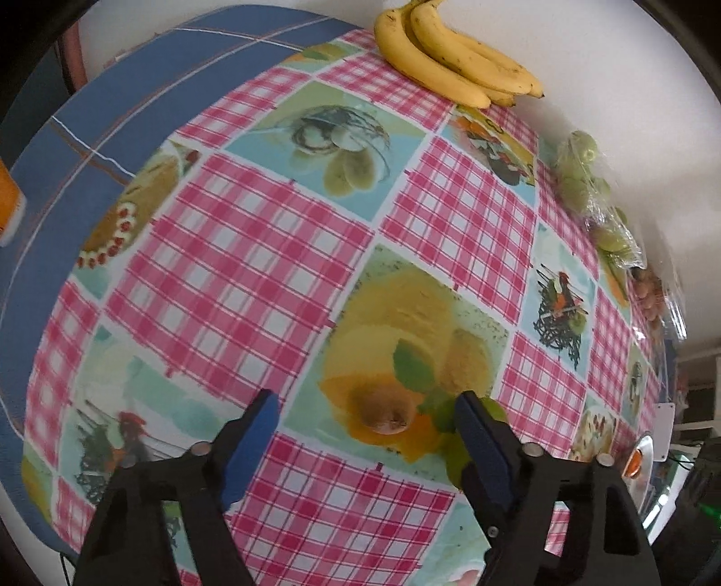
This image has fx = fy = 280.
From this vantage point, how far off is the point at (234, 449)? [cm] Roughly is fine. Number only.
7
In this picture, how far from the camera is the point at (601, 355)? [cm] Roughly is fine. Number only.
22
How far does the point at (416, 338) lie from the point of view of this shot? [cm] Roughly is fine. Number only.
16
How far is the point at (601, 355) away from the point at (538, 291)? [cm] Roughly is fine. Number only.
13
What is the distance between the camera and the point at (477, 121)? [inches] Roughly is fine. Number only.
9
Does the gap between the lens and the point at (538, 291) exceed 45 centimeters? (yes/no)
no
